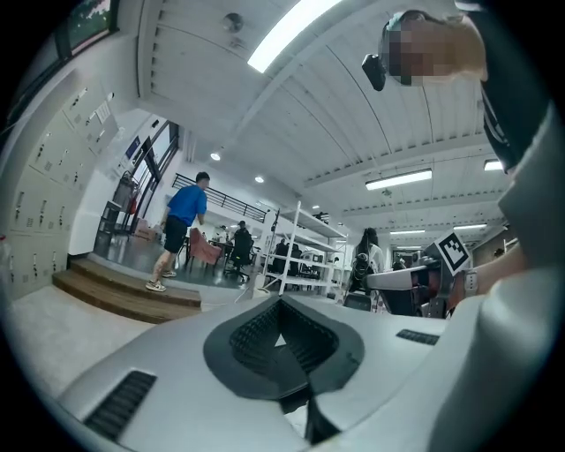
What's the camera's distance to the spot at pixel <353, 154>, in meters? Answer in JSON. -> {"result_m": 2.10}
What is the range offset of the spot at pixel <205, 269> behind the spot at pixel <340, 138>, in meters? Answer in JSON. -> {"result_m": 0.97}
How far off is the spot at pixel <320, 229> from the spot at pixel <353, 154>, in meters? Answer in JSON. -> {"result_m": 1.85}
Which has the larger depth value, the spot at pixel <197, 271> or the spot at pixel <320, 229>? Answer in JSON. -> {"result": "spot at pixel <320, 229>"}
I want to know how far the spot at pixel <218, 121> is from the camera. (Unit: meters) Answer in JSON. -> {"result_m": 1.88}
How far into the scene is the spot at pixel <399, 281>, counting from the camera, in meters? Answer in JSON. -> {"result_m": 0.15}
